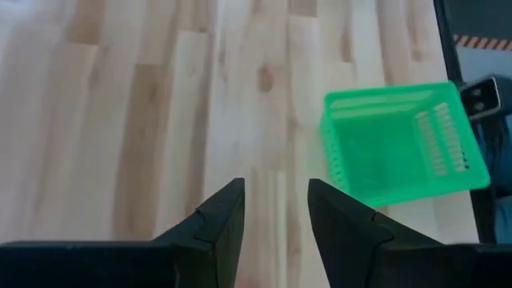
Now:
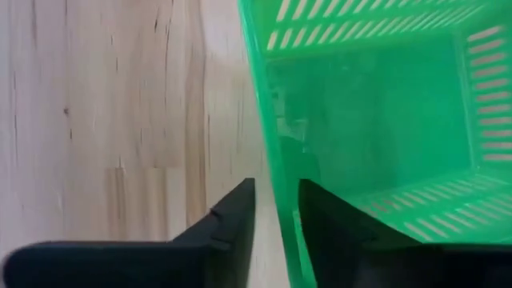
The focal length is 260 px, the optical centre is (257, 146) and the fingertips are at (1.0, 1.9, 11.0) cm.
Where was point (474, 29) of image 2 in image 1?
[416, 112]
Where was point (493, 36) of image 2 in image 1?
[424, 115]
